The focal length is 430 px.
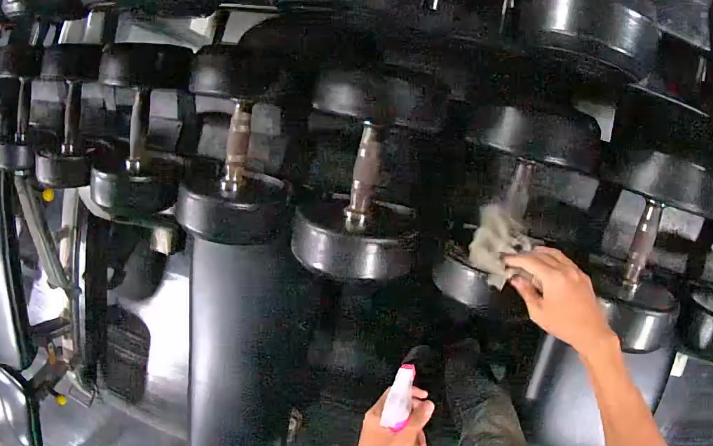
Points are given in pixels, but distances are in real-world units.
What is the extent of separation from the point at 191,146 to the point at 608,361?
721 mm

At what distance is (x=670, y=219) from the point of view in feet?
1.869

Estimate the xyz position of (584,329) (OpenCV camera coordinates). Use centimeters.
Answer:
(24.2, 11.4, 40.3)

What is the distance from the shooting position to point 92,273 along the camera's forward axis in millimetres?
1407

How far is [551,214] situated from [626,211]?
13.9cm

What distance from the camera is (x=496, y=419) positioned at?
0.728 m

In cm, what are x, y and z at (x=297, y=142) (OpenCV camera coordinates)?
(-9.6, -12.8, 67.9)

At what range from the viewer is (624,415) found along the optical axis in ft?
1.132

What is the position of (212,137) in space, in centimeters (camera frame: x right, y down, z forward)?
(-25.9, -15.1, 72.8)

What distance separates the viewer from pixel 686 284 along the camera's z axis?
1.914 feet

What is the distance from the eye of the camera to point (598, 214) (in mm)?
582

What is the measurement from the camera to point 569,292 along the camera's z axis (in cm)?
42.7

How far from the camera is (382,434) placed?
43.5cm

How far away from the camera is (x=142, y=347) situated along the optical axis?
1.453 meters
